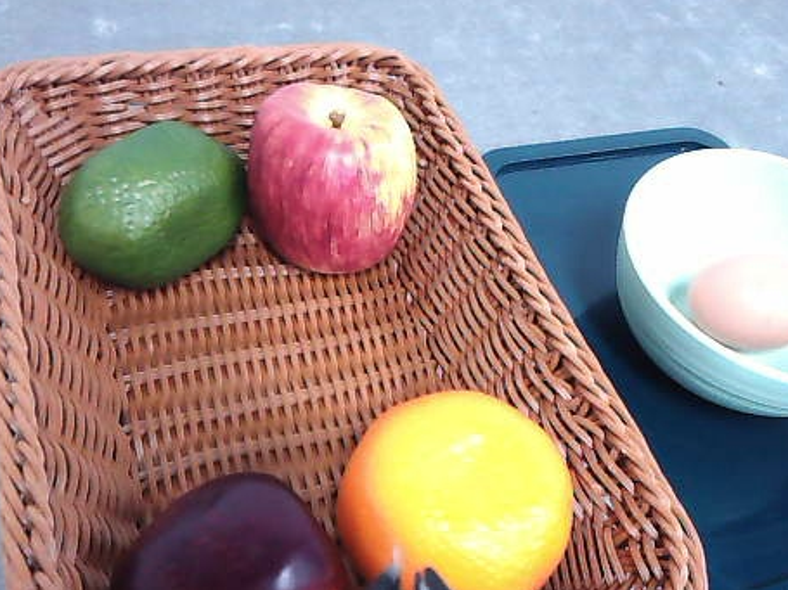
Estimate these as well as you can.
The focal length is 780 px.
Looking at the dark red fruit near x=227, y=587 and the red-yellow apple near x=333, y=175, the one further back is the red-yellow apple.
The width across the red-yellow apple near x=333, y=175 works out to seven centimetres.
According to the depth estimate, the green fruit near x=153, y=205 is thirty centimetres from the camera.
